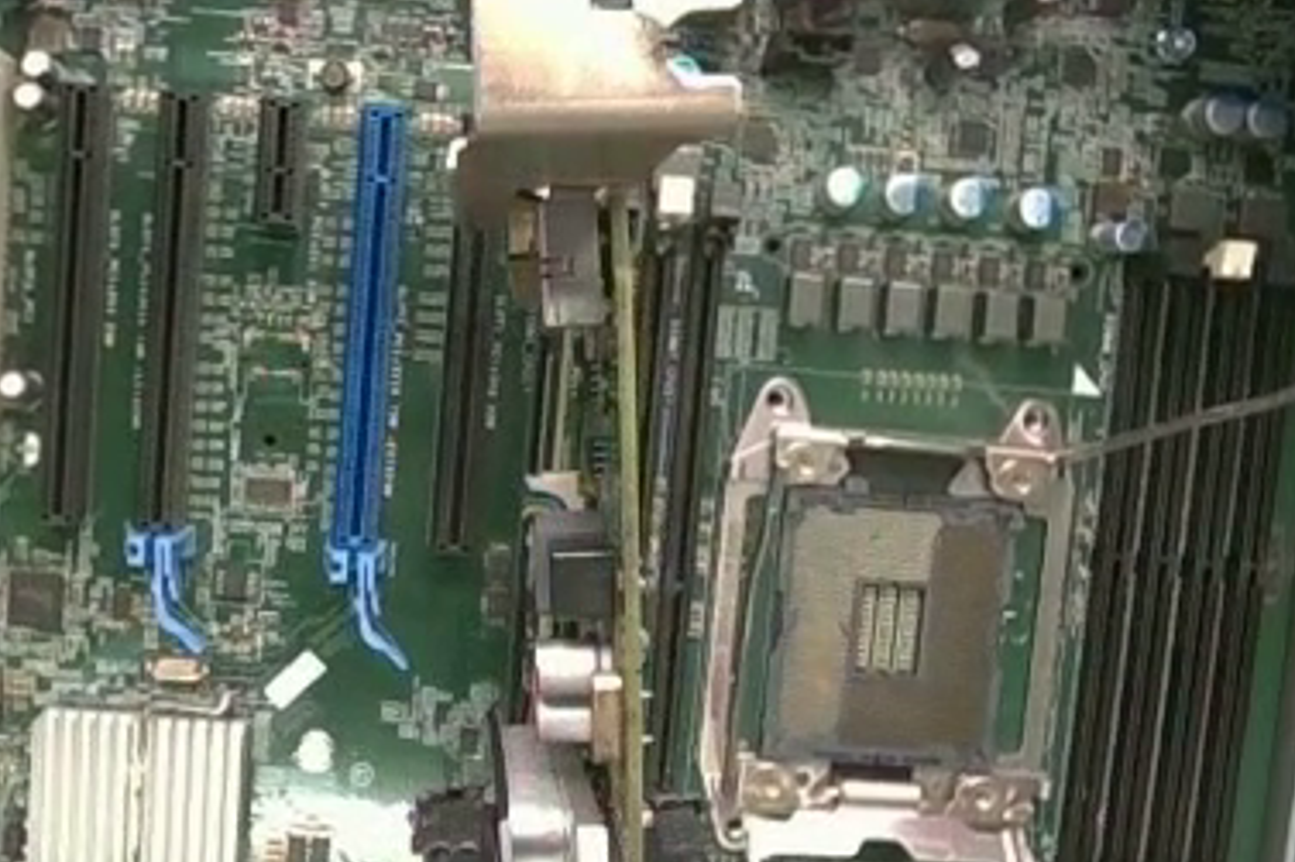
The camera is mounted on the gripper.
What's the length of the vector from the motherboard at pixel (242,619) to the CPU socket at pixel (894,588)?
Approx. 0.140 metres
Determine whether the CPU socket at pixel (894,588) is wider than 0.16 metres. Write 1 for yes and 0 for no.
0
